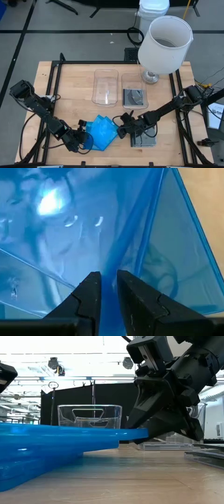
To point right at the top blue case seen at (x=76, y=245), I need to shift 2 centimeters left and 0 centimeters up.
